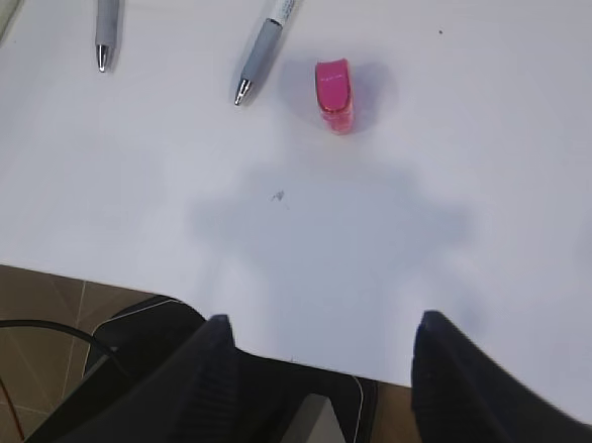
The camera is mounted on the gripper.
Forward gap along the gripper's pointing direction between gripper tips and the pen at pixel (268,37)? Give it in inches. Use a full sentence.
The pen at pixel (268,37) lies ahead of the gripper tips, along the gripper axis, by 8.9 in.
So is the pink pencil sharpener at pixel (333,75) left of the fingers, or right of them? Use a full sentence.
To center on the pink pencil sharpener at pixel (333,75), the arm must translate right.
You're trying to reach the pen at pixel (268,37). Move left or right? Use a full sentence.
Measured against the claw, the pen at pixel (268,37) lies left.
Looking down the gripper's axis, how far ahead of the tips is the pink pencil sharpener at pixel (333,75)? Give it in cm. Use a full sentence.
In the pointing direction, the distance still to close between the jaws and the pink pencil sharpener at pixel (333,75) is 18.4 cm.
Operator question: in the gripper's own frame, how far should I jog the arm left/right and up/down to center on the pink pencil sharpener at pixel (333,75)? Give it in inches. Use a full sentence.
Aligning the claw with the pink pencil sharpener at pixel (333,75) in the gripper's own frame takes 0.4 in right and 1.3 in up.
